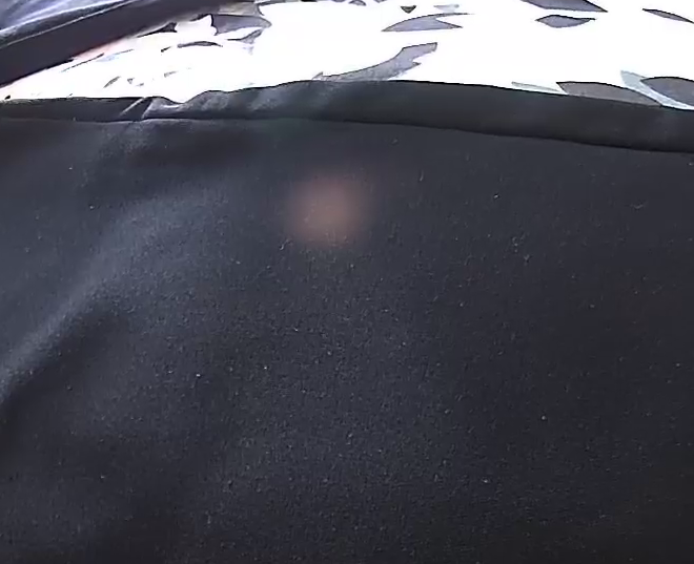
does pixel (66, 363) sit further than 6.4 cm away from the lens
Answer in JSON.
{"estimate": true}

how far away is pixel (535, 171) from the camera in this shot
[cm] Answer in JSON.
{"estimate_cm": 15.2}

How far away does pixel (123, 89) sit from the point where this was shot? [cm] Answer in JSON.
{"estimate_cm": 23.3}

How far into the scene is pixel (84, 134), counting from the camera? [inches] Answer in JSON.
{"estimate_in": 7.6}

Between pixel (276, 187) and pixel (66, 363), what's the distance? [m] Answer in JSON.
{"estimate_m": 0.066}

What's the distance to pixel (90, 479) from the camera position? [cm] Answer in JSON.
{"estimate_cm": 11.9}

